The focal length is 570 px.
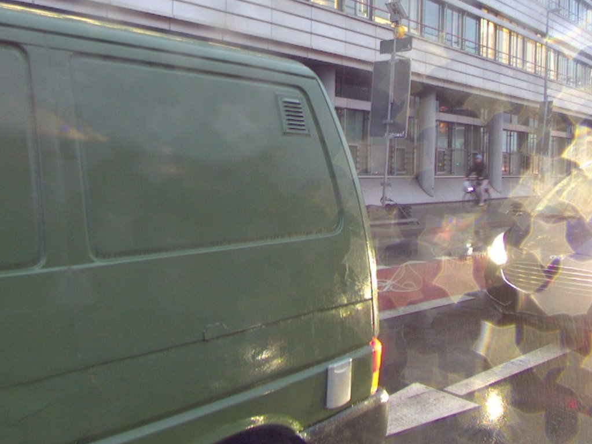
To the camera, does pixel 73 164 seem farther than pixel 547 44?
No

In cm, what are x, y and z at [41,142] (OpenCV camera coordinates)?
(-56, -17, 121)

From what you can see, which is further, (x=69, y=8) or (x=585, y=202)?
(x=585, y=202)

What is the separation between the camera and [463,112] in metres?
24.8

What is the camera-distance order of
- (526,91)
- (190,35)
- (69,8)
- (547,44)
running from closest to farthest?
(69,8) < (190,35) < (526,91) < (547,44)

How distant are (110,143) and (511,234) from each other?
5.18 meters

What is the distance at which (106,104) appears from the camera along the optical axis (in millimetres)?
1321

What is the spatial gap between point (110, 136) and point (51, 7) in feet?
1.32

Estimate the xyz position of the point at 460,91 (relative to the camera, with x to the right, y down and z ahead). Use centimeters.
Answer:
(663, -509, 2326)

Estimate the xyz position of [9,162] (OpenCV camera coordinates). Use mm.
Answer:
(-665, -132, 1290)

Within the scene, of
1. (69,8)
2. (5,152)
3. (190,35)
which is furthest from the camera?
(190,35)

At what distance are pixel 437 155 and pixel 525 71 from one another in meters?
6.60

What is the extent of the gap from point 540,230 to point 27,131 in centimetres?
513

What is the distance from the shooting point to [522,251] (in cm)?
547

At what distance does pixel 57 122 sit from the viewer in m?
1.25

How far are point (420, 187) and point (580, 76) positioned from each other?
53.1 feet

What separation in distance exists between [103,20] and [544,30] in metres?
30.3

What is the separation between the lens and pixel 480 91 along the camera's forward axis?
2301 centimetres

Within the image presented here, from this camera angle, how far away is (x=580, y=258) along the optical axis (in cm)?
510

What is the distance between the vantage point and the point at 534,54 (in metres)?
27.5

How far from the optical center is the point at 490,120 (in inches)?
1025

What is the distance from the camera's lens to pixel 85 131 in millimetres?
1426

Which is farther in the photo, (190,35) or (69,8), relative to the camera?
(190,35)
